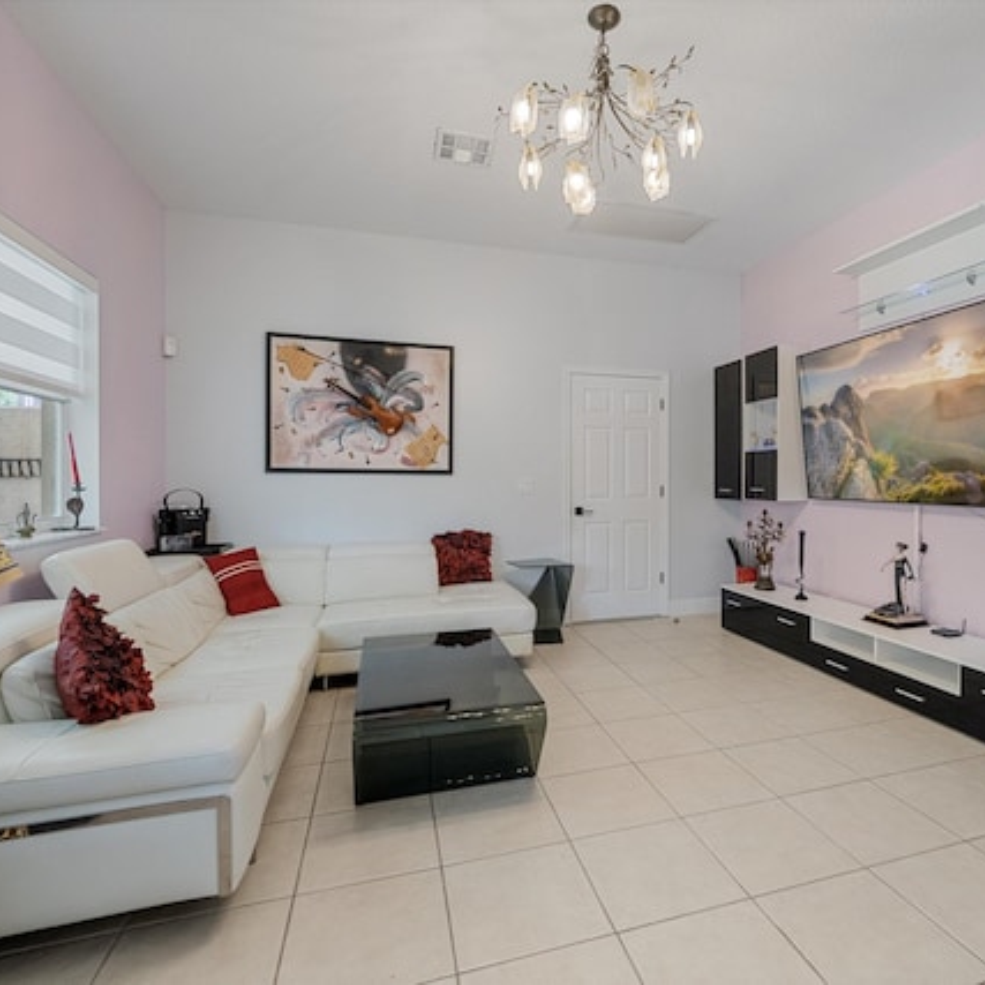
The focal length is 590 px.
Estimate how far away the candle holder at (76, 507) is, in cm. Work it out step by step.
Opposite edges: (75, 478), (75, 529)
Real size ~ 26.5 cm
Size in the image = 529 - 478 = 51 px
Distance = focal length * real size / size in the image = 590 * 26.5 / 51 = 306.6 cm
